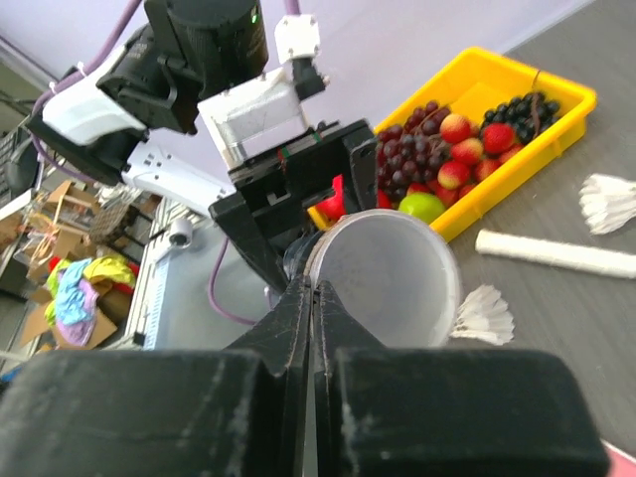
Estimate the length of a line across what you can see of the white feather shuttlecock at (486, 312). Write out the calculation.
Physical size ≈ 6.4 cm
Endpoints: (481, 340), (491, 285)
Size in the image = √((491 - 481)² + (340 - 285)²) = 56 px
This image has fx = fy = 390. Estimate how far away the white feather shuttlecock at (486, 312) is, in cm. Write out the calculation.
Distance = focal length · physical size / size in the image = 390 · 6.4 / 56 = 44.6 cm
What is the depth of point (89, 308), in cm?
227.0
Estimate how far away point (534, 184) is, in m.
0.506
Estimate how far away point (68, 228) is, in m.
2.412
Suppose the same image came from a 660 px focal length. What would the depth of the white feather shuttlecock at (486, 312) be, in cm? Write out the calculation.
Distance = focal length · physical size / size in the image = 660 · 6.4 / 56 = 75.4 cm
